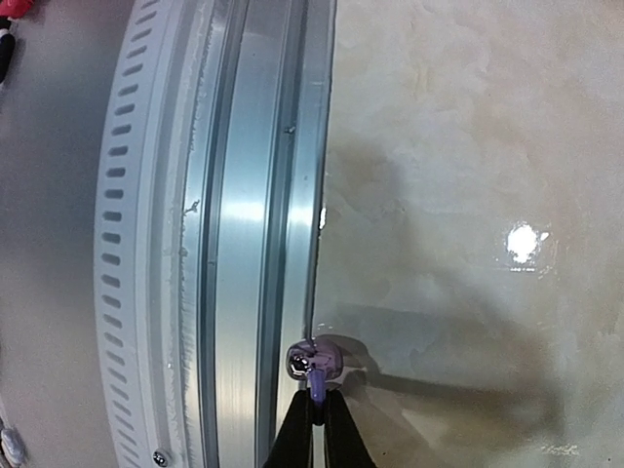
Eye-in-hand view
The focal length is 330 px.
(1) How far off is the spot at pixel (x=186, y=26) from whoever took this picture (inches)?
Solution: 5.1
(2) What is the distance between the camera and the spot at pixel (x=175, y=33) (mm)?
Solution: 133
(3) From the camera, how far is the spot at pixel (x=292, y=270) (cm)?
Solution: 11.3
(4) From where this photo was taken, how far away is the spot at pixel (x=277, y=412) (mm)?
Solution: 117
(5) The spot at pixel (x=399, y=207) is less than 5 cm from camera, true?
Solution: No
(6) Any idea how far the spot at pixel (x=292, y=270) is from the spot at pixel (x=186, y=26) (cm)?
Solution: 12.5
